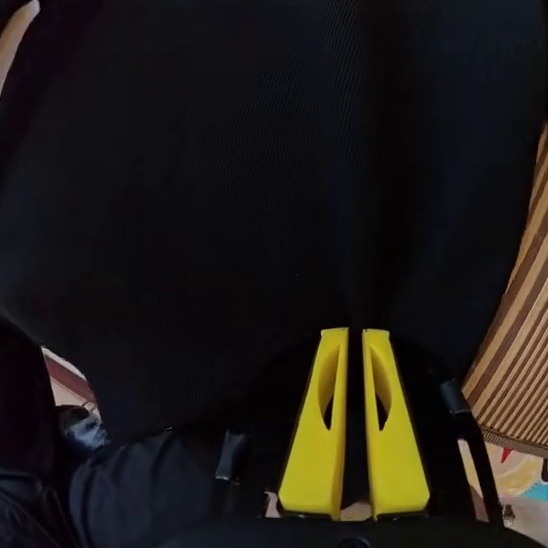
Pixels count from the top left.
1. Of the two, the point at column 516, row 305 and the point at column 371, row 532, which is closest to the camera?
the point at column 371, row 532
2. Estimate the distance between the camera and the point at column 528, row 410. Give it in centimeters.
13.4 cm
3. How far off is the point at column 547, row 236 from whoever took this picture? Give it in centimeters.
12.2 cm
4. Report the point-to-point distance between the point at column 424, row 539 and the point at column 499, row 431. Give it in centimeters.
19.2 cm
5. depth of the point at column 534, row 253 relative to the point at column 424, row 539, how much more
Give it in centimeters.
9.5 cm
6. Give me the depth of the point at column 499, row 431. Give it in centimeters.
14.1 cm
